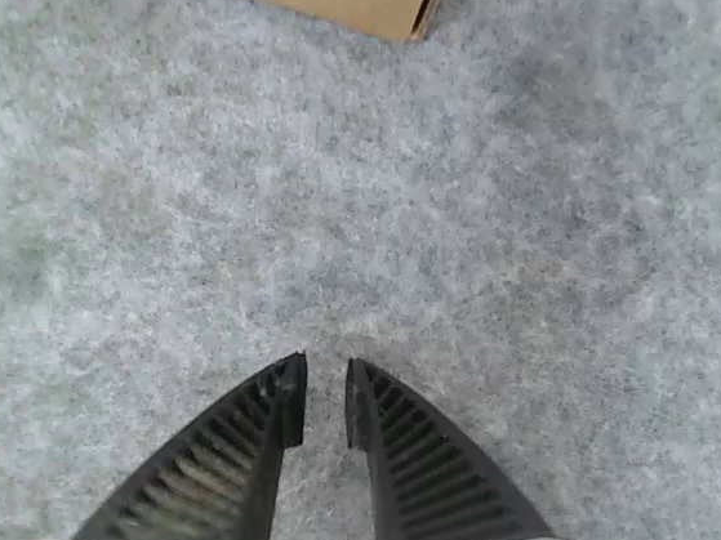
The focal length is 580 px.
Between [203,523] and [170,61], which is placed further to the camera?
[170,61]

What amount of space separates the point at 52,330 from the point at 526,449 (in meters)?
0.114

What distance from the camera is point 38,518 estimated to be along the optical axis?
13.0 centimetres

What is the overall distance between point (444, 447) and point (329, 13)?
0.105m

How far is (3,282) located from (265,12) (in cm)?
8.9

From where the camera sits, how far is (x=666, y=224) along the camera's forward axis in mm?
148

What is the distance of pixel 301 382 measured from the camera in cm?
11.9

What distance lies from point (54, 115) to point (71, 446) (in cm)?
7.7

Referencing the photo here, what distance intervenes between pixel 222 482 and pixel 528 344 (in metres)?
0.082

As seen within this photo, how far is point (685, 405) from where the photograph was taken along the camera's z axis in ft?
0.473

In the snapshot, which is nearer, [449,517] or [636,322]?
[449,517]

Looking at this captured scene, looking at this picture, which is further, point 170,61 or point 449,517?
point 170,61

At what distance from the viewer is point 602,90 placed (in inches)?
5.92

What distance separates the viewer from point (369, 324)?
0.139 meters

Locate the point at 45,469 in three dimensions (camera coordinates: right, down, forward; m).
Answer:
(-0.070, 0.045, 0.131)

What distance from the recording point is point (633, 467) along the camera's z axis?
0.465ft

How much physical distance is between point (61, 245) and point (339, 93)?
75mm

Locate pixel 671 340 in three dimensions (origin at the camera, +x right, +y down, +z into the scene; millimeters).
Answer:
(78, 18, 145)

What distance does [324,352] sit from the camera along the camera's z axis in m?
0.138

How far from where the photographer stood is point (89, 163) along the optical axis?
13.9 cm

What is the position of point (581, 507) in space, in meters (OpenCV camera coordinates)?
(0.053, 0.057, 0.139)
